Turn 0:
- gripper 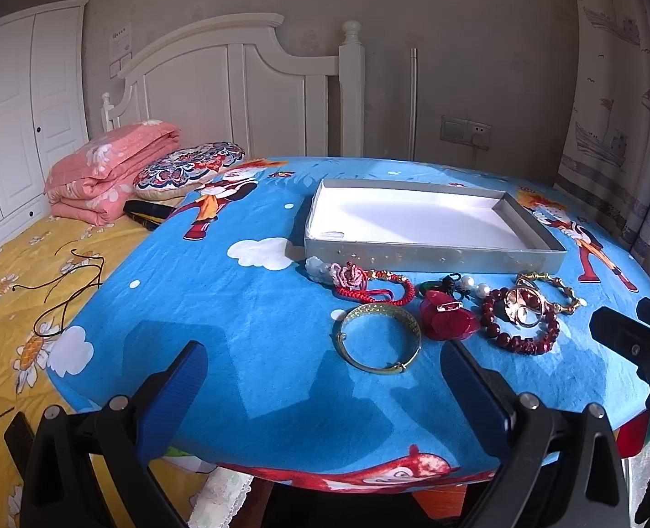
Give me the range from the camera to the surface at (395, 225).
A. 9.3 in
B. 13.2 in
B

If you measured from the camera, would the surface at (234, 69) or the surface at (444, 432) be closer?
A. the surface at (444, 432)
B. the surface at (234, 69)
A

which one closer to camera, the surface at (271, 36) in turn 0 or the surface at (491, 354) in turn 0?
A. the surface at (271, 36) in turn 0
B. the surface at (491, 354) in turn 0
B

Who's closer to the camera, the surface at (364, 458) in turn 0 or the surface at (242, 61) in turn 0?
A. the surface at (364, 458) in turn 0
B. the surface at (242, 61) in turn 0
A

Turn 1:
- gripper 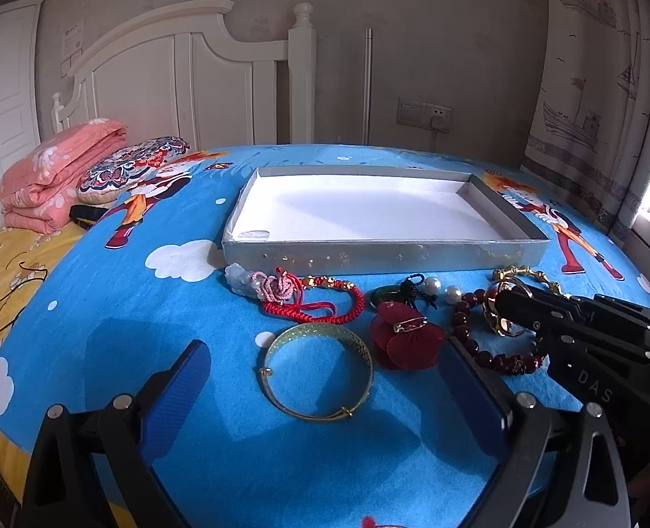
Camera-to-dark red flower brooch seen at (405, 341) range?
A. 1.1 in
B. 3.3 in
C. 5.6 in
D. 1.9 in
C

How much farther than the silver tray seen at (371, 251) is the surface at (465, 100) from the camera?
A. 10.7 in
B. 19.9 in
B

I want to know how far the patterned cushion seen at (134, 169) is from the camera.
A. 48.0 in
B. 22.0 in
B

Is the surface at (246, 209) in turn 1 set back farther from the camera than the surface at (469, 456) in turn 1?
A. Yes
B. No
A

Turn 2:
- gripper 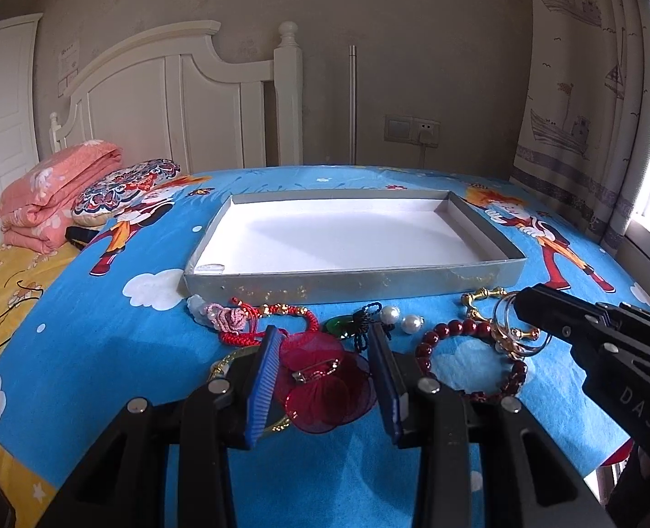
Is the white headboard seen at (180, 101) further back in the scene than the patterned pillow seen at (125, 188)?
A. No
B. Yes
B

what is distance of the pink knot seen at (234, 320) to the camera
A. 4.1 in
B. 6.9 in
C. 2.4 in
B

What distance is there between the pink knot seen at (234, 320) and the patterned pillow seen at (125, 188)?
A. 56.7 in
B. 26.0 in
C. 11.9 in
B

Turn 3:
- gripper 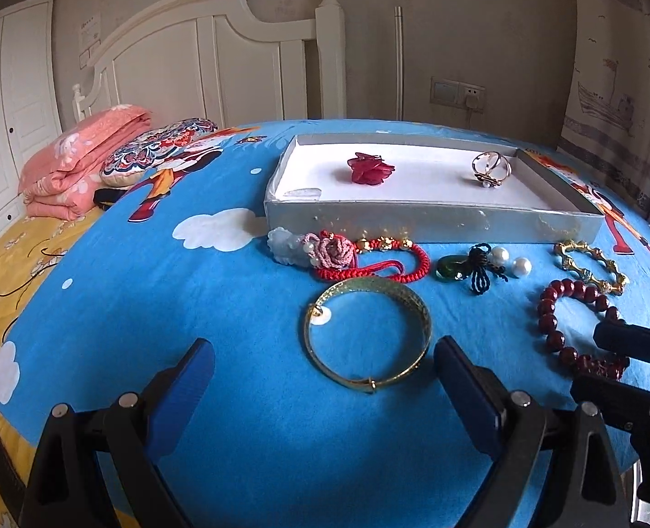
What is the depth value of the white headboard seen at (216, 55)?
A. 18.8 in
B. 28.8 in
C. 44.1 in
B

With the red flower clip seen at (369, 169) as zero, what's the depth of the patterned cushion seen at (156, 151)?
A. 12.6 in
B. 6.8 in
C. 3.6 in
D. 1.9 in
A

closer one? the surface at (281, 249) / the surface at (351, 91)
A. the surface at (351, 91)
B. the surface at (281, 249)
B

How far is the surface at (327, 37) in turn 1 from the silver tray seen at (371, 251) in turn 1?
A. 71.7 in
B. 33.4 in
B

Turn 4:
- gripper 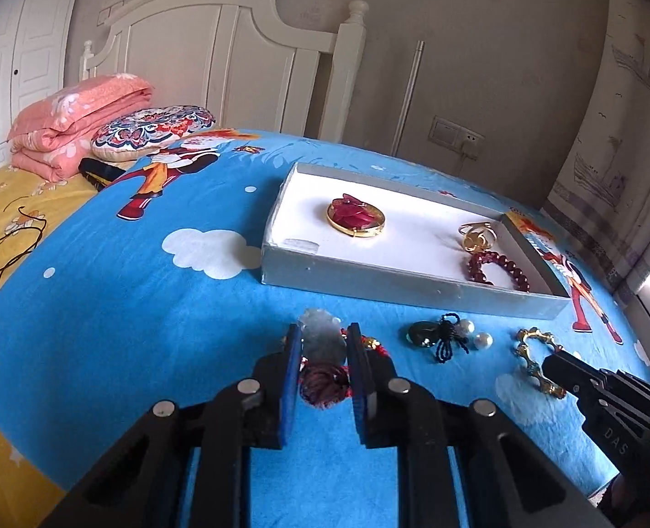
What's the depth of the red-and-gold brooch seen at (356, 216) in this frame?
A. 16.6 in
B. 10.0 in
B

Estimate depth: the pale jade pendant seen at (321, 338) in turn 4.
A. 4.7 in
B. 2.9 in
A

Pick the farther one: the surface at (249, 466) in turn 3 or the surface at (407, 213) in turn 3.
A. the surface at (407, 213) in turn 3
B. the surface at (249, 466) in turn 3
A

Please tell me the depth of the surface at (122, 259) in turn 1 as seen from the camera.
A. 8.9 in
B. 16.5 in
A

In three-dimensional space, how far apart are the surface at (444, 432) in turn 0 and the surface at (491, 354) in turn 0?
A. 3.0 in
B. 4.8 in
A

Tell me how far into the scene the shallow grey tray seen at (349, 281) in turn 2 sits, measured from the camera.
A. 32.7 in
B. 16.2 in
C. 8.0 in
C

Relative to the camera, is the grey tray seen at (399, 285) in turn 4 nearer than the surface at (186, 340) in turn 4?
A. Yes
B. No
B

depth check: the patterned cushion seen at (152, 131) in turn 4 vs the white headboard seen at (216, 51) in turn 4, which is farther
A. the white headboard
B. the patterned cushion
A

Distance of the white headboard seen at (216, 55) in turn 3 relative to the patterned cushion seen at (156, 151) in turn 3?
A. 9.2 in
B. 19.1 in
B

